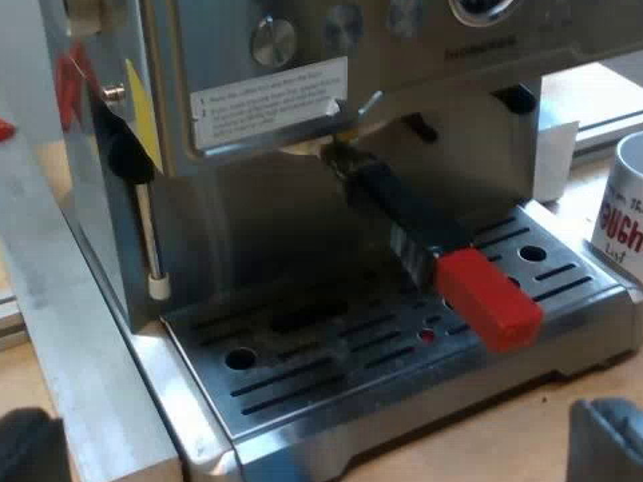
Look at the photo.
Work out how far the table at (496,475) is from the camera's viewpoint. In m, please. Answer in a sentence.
The distance between the camera and the table at (496,475) comes out to 0.475 metres.
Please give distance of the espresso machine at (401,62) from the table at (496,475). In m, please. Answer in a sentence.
Taking depth into account, the espresso machine at (401,62) and the table at (496,475) are 0.258 metres apart.
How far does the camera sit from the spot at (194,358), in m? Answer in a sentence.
The range from the camera to the spot at (194,358) is 0.472 metres.
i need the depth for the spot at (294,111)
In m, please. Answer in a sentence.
The spot at (294,111) lies at roughly 0.336 metres from the camera.
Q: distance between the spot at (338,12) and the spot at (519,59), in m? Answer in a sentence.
The Euclidean distance from the spot at (338,12) to the spot at (519,59) measures 0.105 metres.
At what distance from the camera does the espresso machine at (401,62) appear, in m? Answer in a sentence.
From the viewpoint of this photo, the espresso machine at (401,62) is 0.350 metres away.
